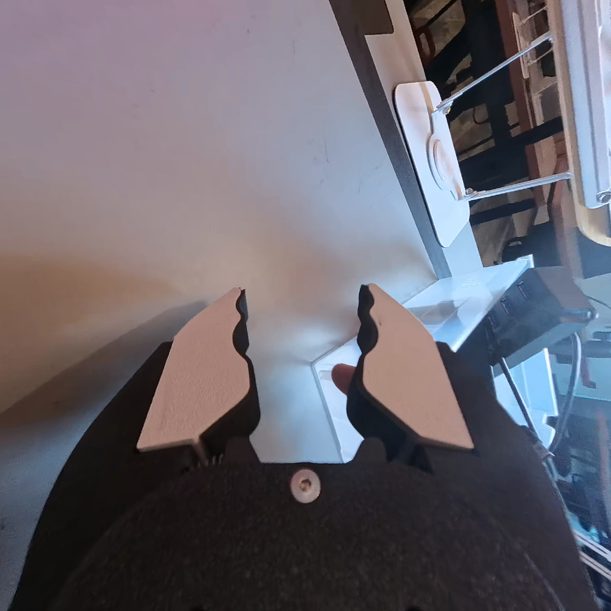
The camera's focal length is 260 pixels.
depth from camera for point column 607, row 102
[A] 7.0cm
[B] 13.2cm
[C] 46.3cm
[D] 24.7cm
D
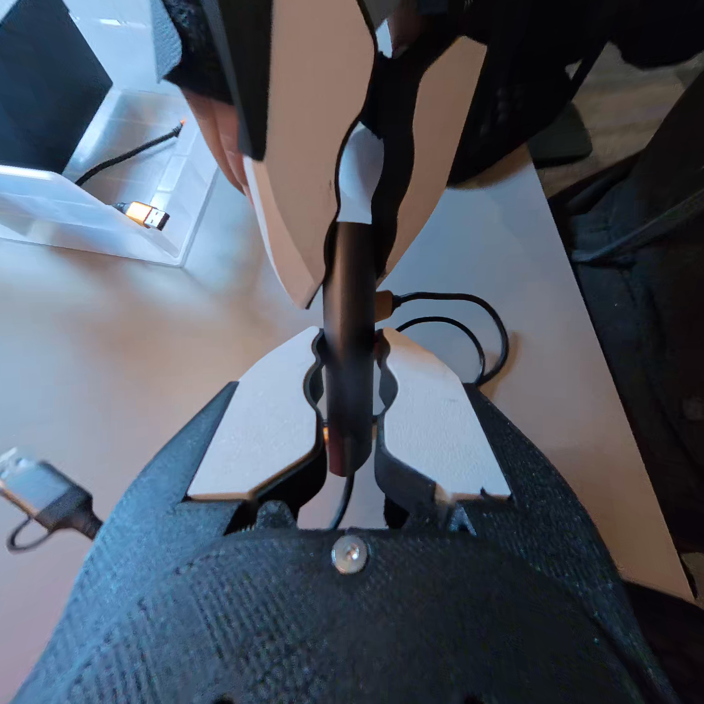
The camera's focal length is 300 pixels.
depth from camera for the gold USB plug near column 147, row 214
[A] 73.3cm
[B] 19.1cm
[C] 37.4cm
B
